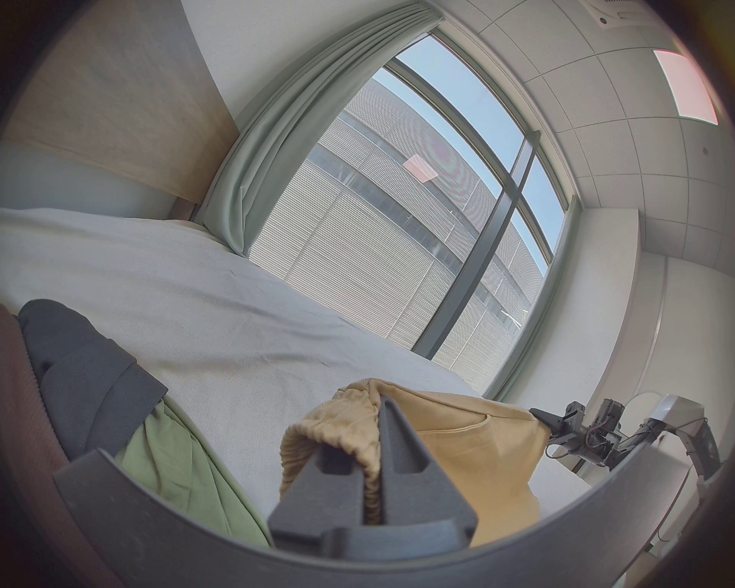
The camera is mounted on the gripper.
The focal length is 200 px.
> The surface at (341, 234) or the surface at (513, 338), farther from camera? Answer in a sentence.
Given the surface at (341, 234) and the surface at (513, 338), the farther one from the lens is the surface at (513, 338).
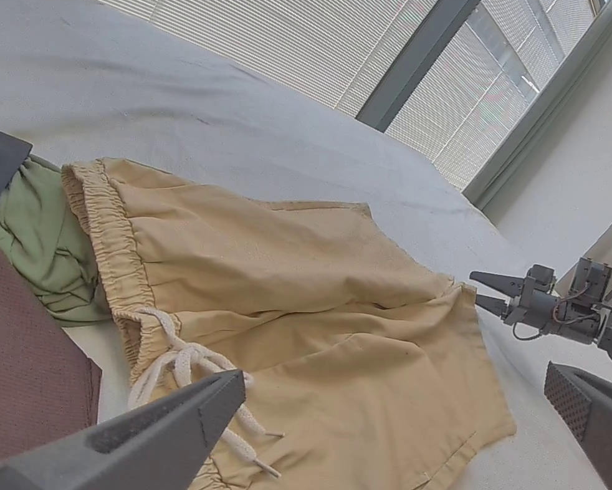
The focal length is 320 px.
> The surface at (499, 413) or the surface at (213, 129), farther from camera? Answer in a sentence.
Given the surface at (499, 413) and the surface at (213, 129), the farther one from the lens is the surface at (213, 129).
